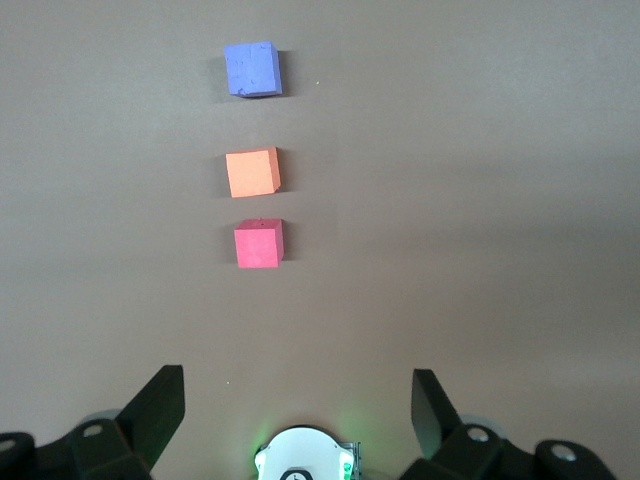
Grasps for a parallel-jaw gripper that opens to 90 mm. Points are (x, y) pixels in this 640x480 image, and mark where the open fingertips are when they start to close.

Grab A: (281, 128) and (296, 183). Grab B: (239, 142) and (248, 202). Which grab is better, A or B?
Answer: B

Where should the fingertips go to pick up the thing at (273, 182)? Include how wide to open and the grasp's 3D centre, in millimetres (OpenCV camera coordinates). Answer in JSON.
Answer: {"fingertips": [[250, 144], [261, 198]], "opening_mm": 77, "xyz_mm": [-96, -104, 555]}

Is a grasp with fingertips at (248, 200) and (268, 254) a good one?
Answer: No

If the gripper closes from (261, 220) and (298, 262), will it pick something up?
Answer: No

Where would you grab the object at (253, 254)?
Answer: [[234, 242], [287, 241]]

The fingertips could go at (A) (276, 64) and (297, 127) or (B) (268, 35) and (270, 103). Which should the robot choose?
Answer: B

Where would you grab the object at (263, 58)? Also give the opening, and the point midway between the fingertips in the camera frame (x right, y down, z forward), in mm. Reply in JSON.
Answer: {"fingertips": [[225, 75], [285, 68]], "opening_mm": 82, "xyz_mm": [-91, -232, 520]}

